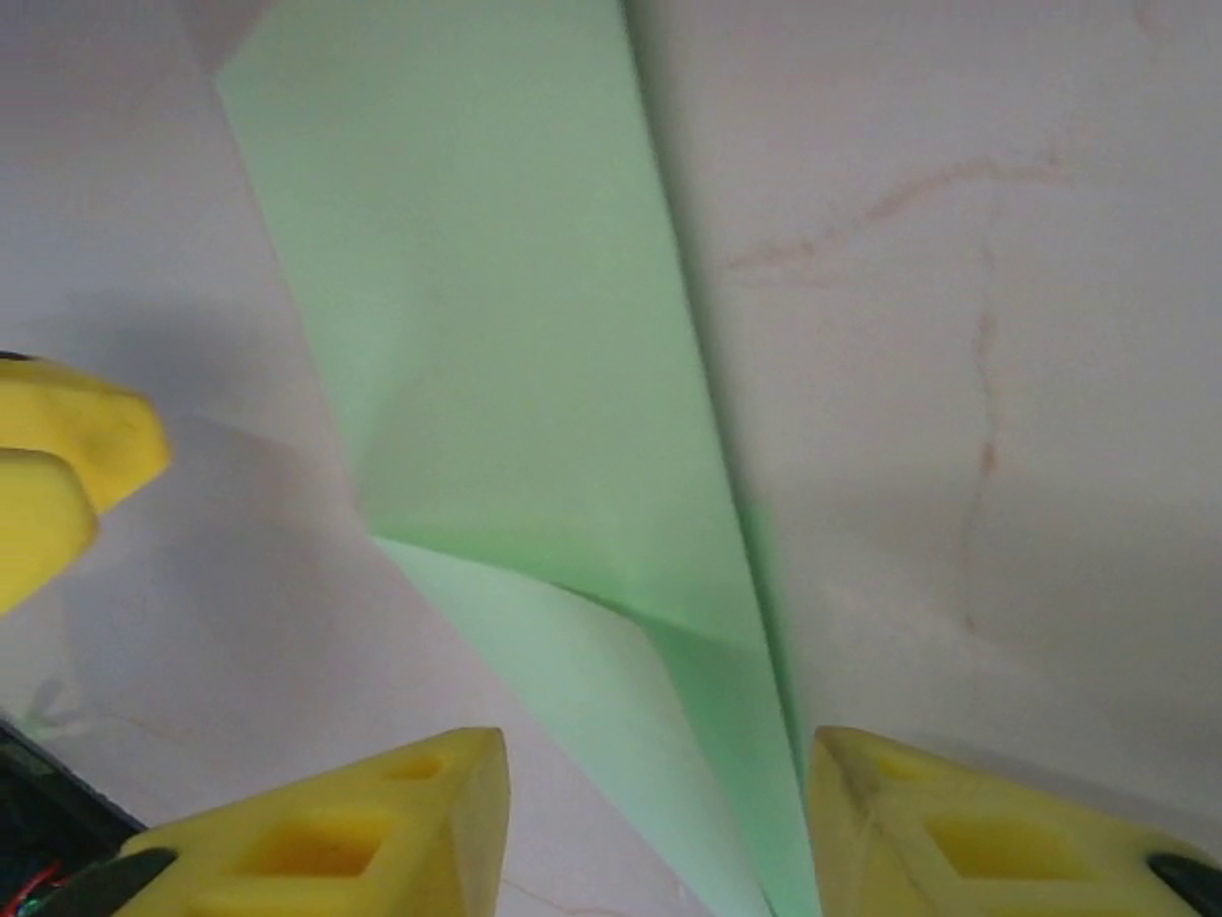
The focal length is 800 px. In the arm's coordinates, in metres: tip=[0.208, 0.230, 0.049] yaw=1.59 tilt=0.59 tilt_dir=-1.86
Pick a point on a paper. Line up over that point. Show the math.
Paper: at (510, 339)
Spot straight below the gripper: (794, 635)
Offset right in the image ≈ -0.055 m
Offset up in the image ≈ 0.042 m
Image right, in the arm's axes = (cos(yaw), sin(yaw)) = (cos(1.59), sin(1.59)) = (-0.019, 1.000)
Image up, in the arm's axes = (-sin(yaw), cos(yaw)) = (-1.000, -0.019)
Move = offset right × image right + offset up × image up = -0.055 × (-0.019, 1.000) + 0.042 × (-1.000, -0.019) = (-0.041, -0.056) m
Target = tip + move = (0.208, 0.230) + (-0.041, -0.056) = (0.167, 0.174) m
Distance to move = √((-0.041)² + (-0.056)²) = 0.069 m
Lined up already (within 0.02 m)? 0.069 ≥ 0.02, so no
